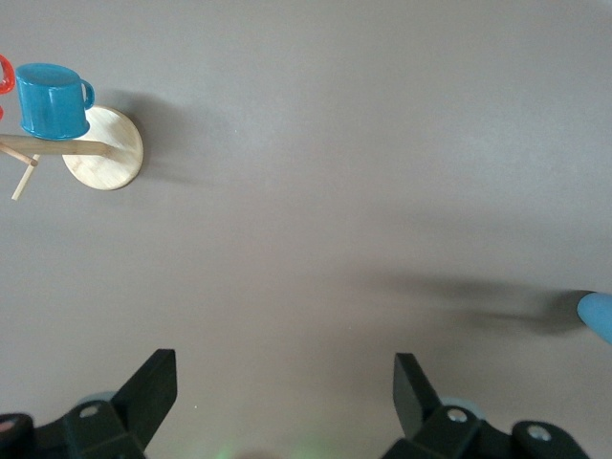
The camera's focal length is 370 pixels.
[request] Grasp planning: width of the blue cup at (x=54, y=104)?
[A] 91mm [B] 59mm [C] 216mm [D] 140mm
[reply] A
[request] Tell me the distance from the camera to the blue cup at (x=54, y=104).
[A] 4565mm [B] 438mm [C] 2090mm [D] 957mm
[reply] B
